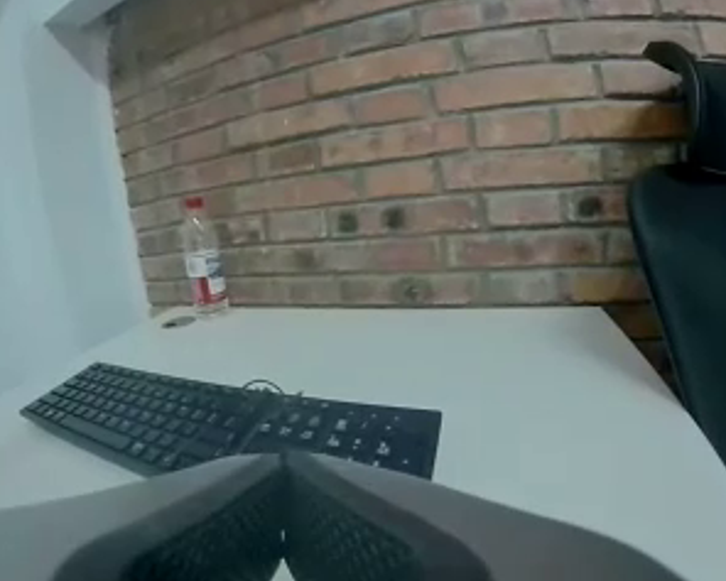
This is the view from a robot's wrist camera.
The real-world distance between the spot at (408,538) and the keyboard at (231,422) is approximately 26.4 centimetres.
Taking the keyboard at (231,422) as the reference, the spot at (236,94) is farther away by 29.0 centimetres.
Compared with the spot at (442,310), the spot at (141,204) is farther from the lens by 10.6 centimetres.
From the viewpoint of this photo, the spot at (79,11) is 48.8 centimetres away.
For the spot at (104,55) versus the spot at (408,538), closer to the camera is the spot at (408,538).
The spot at (219,87) has a depth from the camera of 58.6 centimetres.
